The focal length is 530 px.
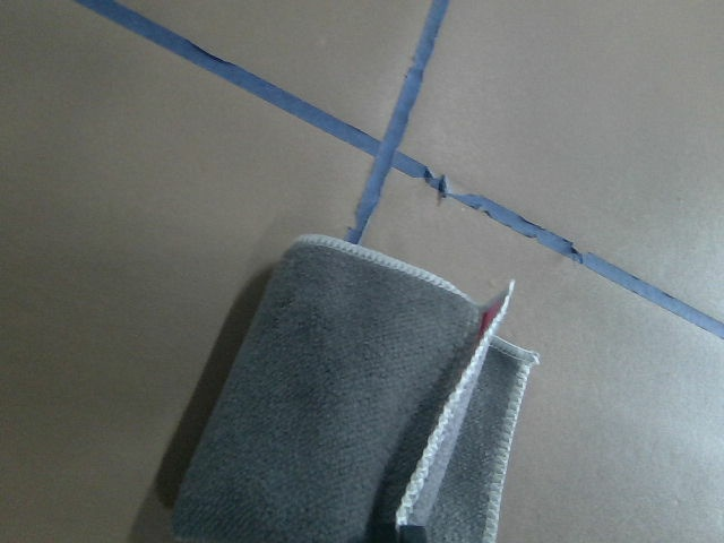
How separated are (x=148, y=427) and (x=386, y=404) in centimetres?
9.6

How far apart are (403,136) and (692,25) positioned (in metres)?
0.288

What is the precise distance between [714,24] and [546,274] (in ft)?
0.950

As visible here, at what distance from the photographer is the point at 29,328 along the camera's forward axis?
0.206 metres

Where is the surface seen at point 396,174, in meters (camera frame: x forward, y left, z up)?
(0.281, -0.018, 0.053)

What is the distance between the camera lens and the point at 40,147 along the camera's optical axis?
0.221m

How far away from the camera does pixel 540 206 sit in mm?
311

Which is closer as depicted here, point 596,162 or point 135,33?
point 135,33

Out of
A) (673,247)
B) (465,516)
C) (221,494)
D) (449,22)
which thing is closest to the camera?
(221,494)

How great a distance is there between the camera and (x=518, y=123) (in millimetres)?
320

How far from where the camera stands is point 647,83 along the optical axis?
1.218 feet

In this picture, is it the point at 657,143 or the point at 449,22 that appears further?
the point at 657,143

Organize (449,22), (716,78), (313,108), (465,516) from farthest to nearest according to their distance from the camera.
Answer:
(716,78) > (449,22) > (313,108) > (465,516)

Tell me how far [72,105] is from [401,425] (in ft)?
0.642

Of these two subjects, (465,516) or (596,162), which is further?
(596,162)

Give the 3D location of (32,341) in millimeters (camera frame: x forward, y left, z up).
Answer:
(205, 129, -26)

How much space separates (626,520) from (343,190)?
9.25 inches

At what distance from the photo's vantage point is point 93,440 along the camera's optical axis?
0.670 ft

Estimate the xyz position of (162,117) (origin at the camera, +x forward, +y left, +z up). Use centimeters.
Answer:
(24.3, 9.2, 7.3)

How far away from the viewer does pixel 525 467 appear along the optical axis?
0.271 metres

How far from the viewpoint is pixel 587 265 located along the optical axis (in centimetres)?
31.5

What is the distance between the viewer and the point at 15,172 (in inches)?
8.50

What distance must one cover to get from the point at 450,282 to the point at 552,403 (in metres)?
0.087
